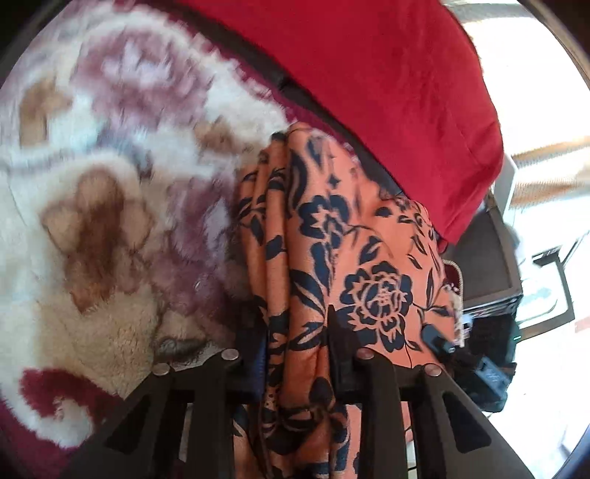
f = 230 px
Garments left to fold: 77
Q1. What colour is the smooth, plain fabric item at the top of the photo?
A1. Red

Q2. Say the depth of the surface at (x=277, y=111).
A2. 247 mm

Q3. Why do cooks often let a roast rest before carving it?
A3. Resting lets the meat hold on to more of its juices when it is cut.

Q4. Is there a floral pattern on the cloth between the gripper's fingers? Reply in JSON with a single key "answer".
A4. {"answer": "yes"}

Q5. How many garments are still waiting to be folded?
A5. There are 77 garments still waiting to be folded.

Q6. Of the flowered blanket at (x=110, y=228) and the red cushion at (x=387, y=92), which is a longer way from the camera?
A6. the red cushion

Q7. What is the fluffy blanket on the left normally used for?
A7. Keeping warm in bed

